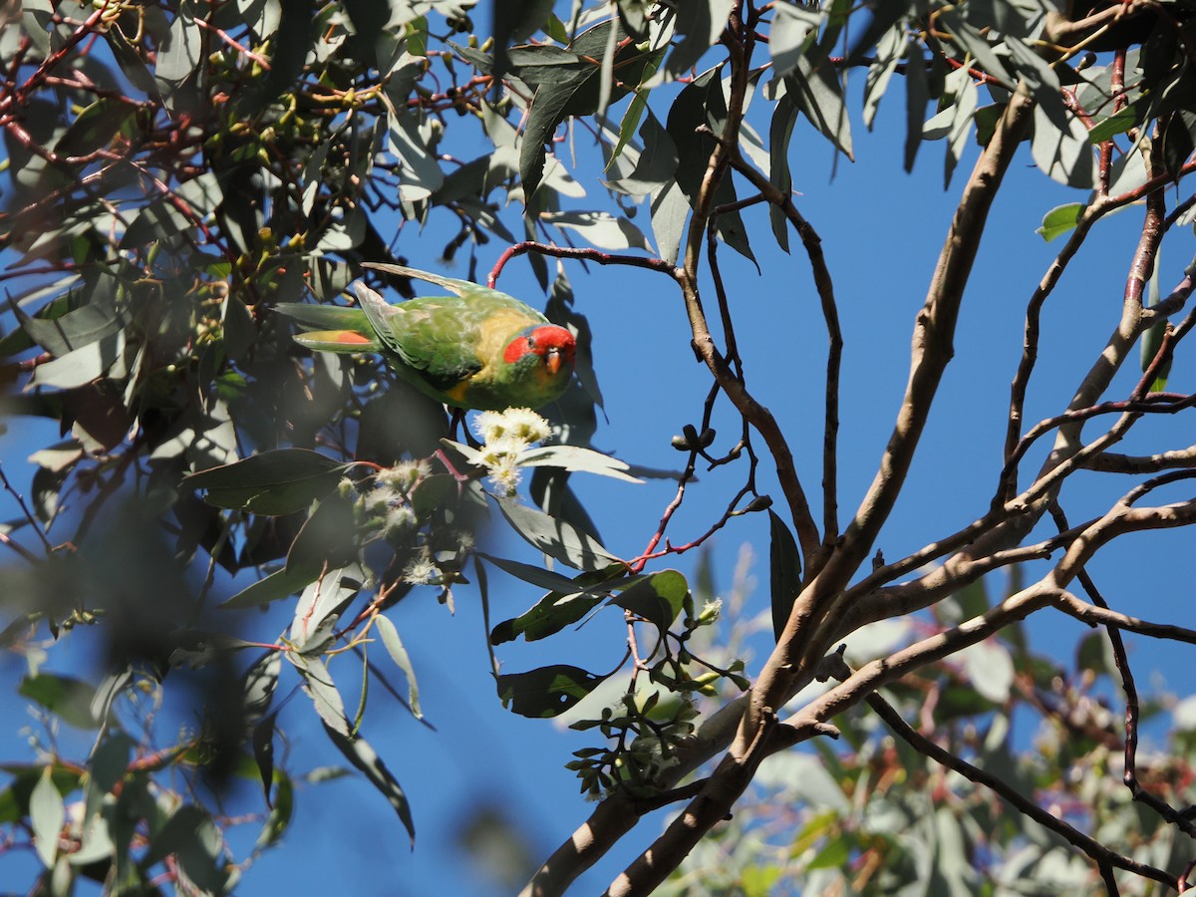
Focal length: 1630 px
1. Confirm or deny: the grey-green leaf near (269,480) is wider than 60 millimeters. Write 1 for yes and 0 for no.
0
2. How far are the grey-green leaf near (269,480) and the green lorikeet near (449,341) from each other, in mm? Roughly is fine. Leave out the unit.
213
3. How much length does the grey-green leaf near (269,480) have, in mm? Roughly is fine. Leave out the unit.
90
